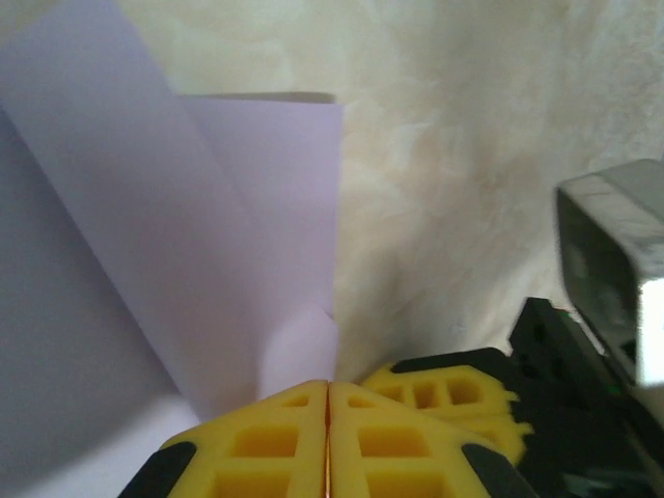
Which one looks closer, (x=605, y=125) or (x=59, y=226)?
(x=59, y=226)

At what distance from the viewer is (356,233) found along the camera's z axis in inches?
4.90

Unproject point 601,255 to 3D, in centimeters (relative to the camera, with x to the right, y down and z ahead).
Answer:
(6.4, 0.1, 9.4)

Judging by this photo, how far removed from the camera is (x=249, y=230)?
97 millimetres

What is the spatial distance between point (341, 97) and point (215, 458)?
0.285 ft

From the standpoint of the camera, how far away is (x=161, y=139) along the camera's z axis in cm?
7.7

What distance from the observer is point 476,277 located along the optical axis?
194mm

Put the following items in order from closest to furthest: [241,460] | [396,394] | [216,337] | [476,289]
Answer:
[241,460] → [216,337] → [396,394] → [476,289]

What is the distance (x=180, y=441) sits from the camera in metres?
0.066

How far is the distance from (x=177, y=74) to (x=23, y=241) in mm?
40

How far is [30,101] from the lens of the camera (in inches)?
2.46

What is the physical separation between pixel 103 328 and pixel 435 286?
12.5 cm

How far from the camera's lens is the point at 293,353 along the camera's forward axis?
0.119 m

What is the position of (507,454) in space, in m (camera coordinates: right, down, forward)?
(0.048, 0.053, 0.106)

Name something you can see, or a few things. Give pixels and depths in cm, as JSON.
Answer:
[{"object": "paper plane", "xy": [155, 258], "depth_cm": 8.3}]

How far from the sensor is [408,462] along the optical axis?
0.198ft

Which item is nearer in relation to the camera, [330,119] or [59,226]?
[59,226]

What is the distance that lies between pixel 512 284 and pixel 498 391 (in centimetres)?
12.1
